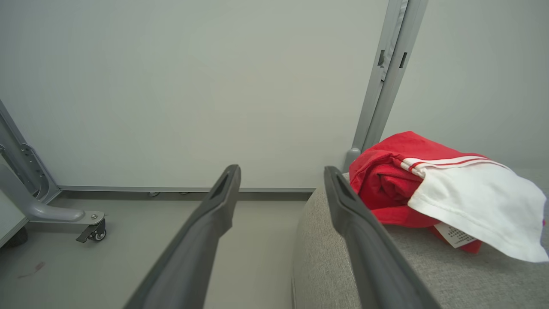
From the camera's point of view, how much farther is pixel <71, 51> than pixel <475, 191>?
About 26.3 centimeters.
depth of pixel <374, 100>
About 55.2 centimeters.
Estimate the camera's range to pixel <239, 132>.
About 58.3 centimeters.
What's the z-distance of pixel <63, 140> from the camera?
About 57.4 centimeters.
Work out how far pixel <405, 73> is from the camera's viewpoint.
About 51.1 centimeters.
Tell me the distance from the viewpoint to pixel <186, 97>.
About 52.7 centimeters.
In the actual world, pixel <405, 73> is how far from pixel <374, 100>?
About 9.3 centimeters.
